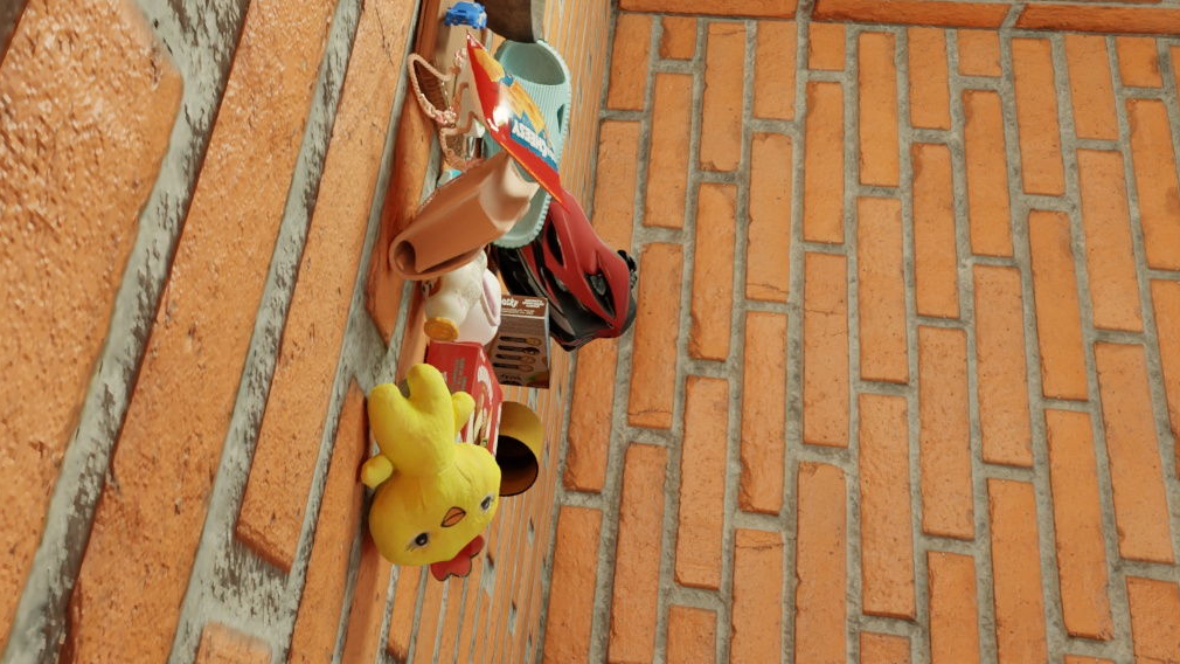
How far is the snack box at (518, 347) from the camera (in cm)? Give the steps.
Edge pixels: (518, 295), (518, 386)
Actual size ≈ 12.2 cm
Size in the image = 386 − 295 = 91 px
Focal length ≈ 1070 px
Depth = focal length × actual size ÷ size in the image = 1070 × 12.2 ÷ 91 = 143.5 cm
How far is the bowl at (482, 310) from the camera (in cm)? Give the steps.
Edge pixels: (493, 273), (461, 342)
Actual size ≈ 9.2 cm
Size in the image = √((493 − 461)² + (342 − 273)²) = 76 px
Depth = focal length × actual size ÷ size in the image = 1070 × 9.2 ÷ 76 = 129.5 cm
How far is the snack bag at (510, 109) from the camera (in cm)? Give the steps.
Edge pixels: (466, 45), (564, 200)
Actual size ≈ 16.8 cm
Size in the image = √((564 − 466)² + (200 − 45)²) = 183 px
Depth = focal length × actual size ÷ size in the image = 1070 × 16.8 ÷ 183 = 98.2 cm
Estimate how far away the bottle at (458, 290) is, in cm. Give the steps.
Edge pixels: (473, 258), (455, 340)
Actual size ≈ 8.5 cm
Size in the image = √((473 − 455)² + (340 − 258)²) = 84 px
Depth = focal length × actual size ÷ size in the image = 1070 × 8.5 ÷ 84 = 108.3 cm
